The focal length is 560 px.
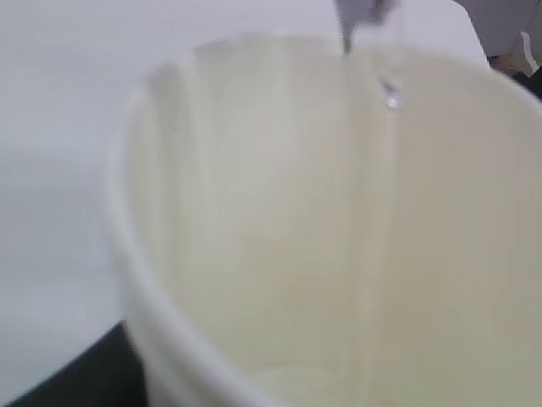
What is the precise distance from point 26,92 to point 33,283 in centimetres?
14.5

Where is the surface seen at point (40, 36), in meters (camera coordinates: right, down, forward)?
(-0.153, -0.112, 0.384)

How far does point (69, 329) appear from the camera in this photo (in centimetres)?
22.3

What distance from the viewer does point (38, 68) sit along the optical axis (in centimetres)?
35.6

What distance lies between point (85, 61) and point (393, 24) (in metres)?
0.228

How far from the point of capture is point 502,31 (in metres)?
1.285

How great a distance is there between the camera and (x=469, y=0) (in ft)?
4.023

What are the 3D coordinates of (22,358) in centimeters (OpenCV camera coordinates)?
(-8.9, 5.5, 21.3)

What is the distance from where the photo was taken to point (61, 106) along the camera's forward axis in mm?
329

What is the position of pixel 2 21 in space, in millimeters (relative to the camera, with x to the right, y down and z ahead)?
(-182, -124, 393)

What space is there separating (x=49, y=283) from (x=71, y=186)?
59mm

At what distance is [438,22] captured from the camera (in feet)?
1.509

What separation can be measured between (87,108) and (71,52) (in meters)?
0.067

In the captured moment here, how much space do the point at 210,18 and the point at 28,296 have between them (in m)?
0.268

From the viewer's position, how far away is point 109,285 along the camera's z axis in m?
0.239

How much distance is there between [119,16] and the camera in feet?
1.363

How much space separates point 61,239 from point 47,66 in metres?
0.151

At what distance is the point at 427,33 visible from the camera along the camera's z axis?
1.450 feet
